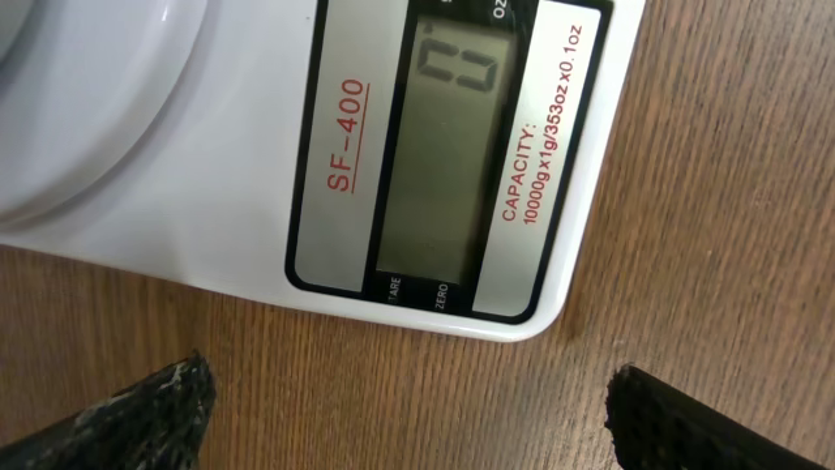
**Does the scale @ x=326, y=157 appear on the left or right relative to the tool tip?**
left

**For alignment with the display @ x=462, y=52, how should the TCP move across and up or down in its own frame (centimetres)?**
1.0 centimetres right and 6.8 centimetres up

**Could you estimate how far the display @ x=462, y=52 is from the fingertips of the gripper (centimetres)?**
7.1 centimetres

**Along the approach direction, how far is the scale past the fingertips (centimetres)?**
1.4 centimetres

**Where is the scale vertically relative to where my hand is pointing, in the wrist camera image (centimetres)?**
4.8 centimetres up

